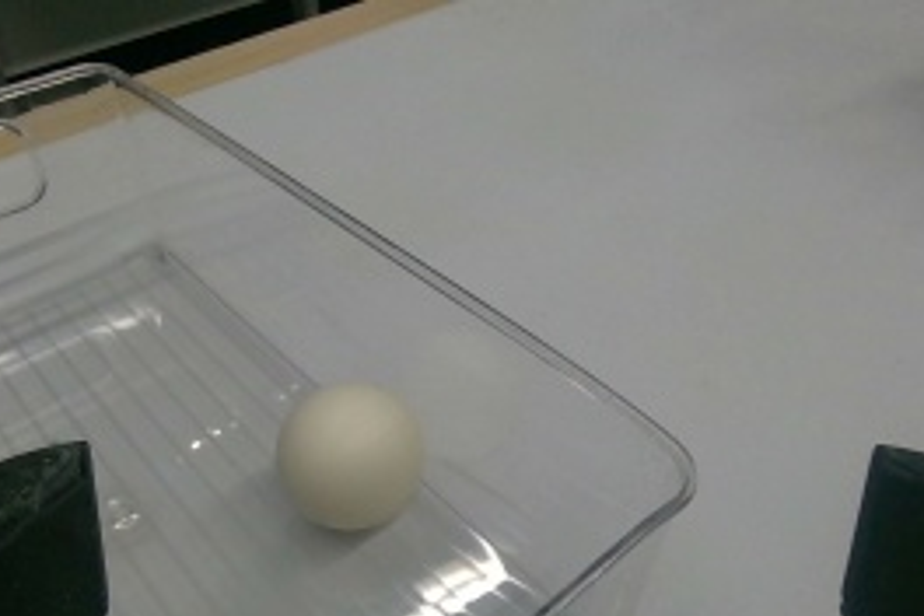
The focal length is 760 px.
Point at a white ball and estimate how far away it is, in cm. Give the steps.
Location: (351, 432)
Opposite edges: (350, 386), (350, 530)
Apparent size = 530 - 386 = 144 px
True size ~ 4.0 cm
Depth = focal length * true size / apparent size = 760 * 4.0 / 144 = 21.1 cm
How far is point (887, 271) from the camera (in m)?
0.312
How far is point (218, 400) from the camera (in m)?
0.263
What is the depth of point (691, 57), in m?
0.459
